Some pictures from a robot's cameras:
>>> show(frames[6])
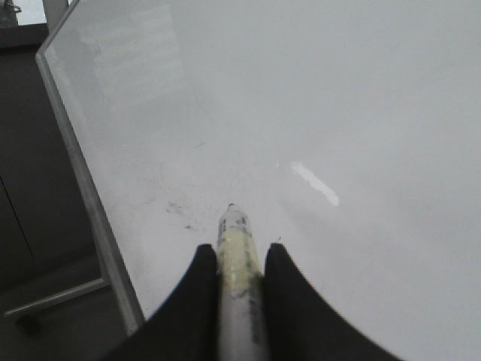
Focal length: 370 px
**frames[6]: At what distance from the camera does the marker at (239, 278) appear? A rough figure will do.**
It's 4 in away.

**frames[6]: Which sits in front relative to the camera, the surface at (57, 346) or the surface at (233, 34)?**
The surface at (233, 34), I think.

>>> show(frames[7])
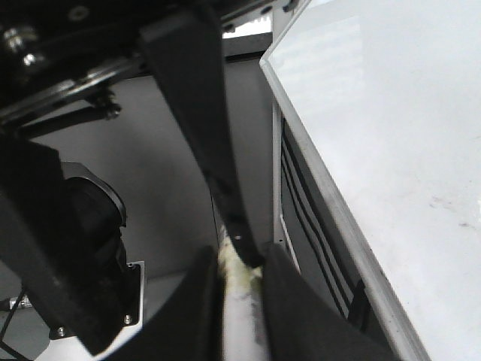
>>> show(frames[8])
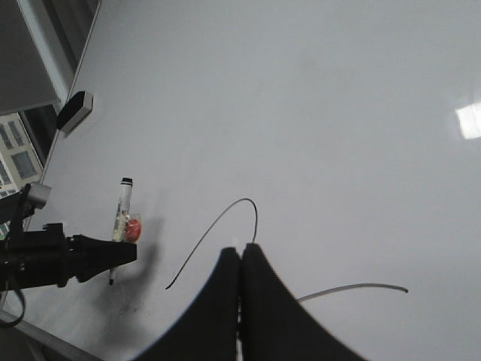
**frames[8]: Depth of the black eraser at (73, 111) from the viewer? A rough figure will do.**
Approximately 29 in.

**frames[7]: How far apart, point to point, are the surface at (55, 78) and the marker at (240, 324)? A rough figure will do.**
They're about 3 in apart.

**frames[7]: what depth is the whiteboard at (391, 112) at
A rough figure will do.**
The camera is 15 in from the whiteboard at (391, 112).

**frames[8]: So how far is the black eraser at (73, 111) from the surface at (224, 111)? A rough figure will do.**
About 15 in.

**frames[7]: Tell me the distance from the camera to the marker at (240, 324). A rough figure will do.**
About 3 in.

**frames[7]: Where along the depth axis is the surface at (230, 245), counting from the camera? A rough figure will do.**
Maybe 4 in.

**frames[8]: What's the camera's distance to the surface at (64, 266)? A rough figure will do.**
That's 15 in.

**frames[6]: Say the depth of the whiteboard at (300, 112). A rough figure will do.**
Roughly 10 in from the viewpoint.

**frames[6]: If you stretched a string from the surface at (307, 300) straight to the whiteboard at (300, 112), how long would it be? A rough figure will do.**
Just about 8 in.

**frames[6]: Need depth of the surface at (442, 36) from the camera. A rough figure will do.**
Around 8 in.

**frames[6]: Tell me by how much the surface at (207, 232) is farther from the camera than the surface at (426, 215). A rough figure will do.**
Roughly 4 in farther from the camera.

